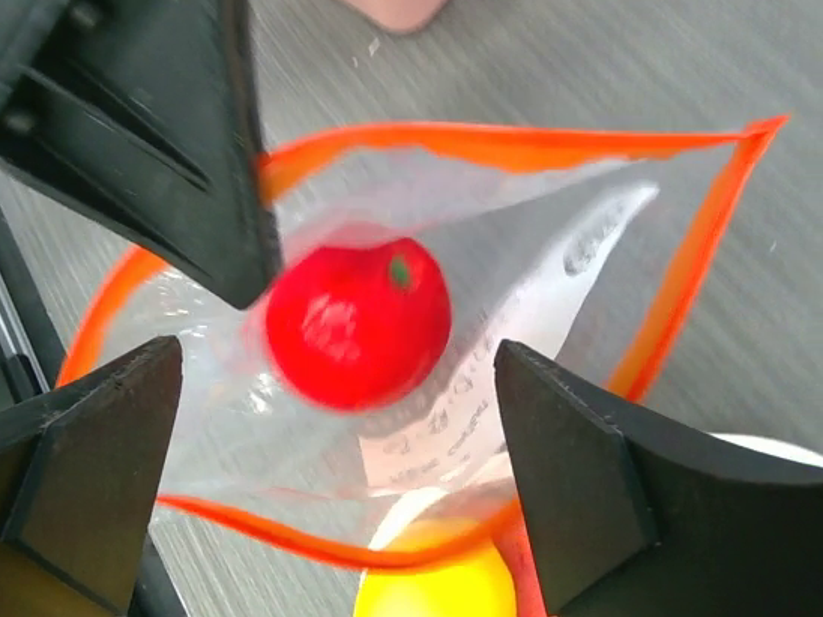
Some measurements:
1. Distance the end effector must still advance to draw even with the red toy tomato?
4.7 centimeters.
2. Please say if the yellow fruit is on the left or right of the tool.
Right.
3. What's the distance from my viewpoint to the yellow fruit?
23.2 centimeters.
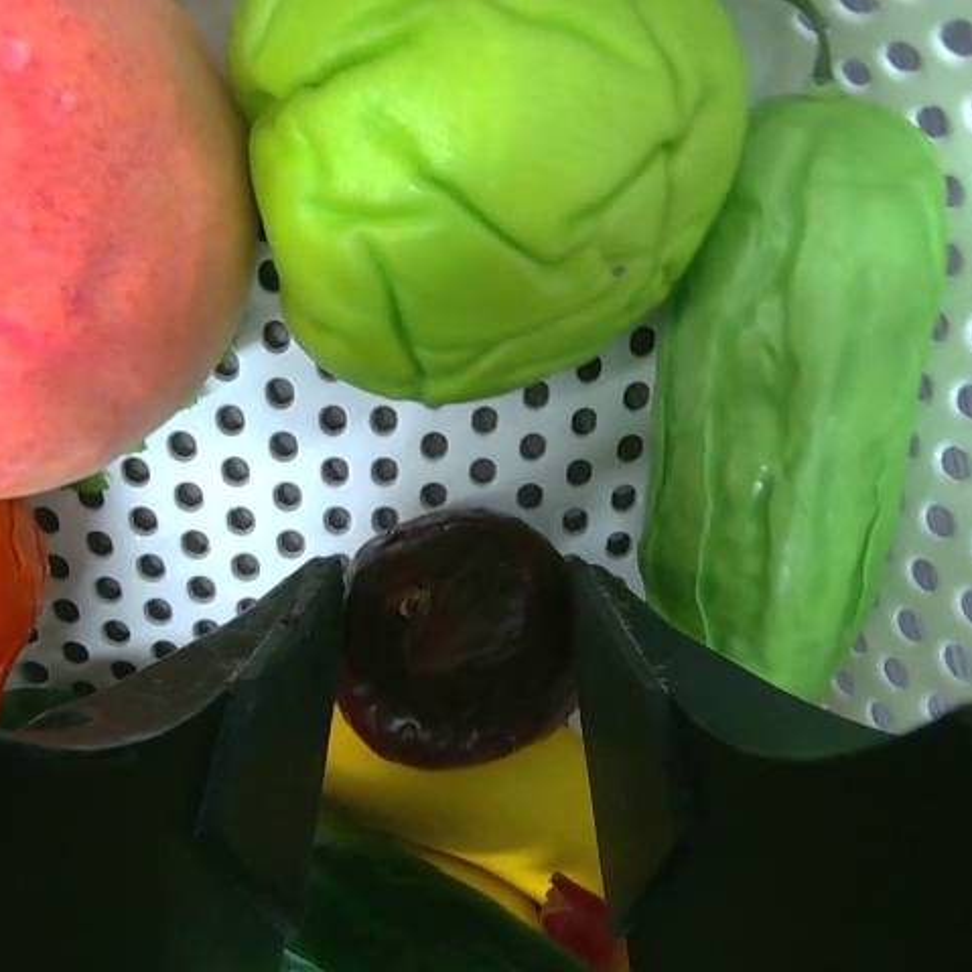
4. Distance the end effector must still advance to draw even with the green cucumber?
0.7 centimeters.
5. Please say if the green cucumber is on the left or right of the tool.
Right.
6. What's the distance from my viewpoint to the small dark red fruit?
14.2 centimeters.
